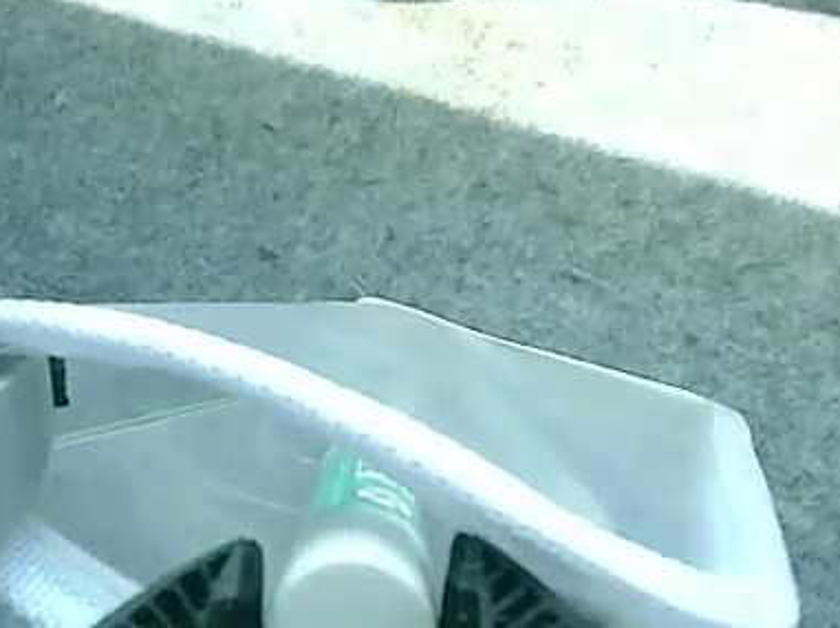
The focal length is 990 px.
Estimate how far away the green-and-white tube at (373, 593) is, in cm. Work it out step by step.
Physical size ≈ 1.9 cm
Endpoints: (285, 568), (435, 611)
Size in pixels = sqrt((435 - 285)^2 + (611 - 568)^2) = 156 px
Depth = focal length * physical size / size in pixels = 990 * 1.9 / 156 = 12.1 cm
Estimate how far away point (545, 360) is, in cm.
32.2
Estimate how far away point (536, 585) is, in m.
0.116
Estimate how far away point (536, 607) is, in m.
0.112
